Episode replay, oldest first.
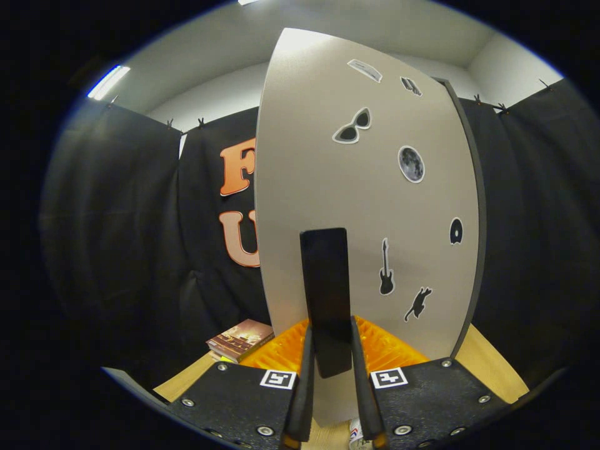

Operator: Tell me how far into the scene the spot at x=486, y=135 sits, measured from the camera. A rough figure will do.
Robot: I'd say 63 cm.
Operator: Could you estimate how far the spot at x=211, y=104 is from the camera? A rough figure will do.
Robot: Estimated at 104 cm.
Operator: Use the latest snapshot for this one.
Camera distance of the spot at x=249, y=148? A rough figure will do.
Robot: 87 cm or so.
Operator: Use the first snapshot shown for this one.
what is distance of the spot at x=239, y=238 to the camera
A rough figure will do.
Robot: Looks like 89 cm.
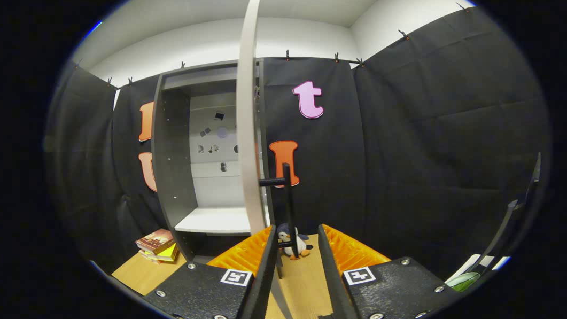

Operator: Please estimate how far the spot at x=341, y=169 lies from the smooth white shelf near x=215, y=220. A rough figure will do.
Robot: Around 80 cm, point to point.
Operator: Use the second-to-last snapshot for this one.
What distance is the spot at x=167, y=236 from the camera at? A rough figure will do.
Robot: It's 88 cm away.
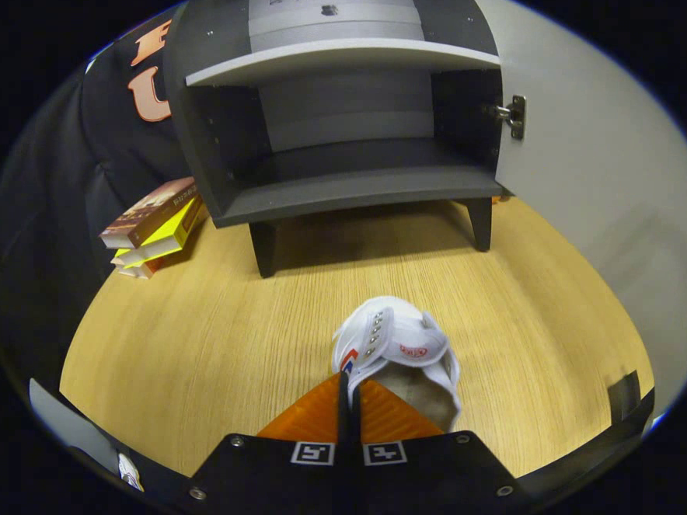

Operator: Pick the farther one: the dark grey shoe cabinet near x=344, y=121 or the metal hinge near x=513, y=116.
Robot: The dark grey shoe cabinet is the farther one.
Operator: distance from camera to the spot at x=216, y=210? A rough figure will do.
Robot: 26 cm.
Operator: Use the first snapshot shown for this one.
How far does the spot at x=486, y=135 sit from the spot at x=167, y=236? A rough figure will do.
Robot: It comes to 176 cm.
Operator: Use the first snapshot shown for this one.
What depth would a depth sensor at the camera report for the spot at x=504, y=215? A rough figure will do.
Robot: Maybe 62 cm.
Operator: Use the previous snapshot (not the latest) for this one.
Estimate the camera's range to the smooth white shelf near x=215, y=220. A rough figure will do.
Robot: I'd estimate 57 cm.
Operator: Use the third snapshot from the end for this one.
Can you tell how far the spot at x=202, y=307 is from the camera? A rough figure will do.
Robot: Its depth is about 89 cm.
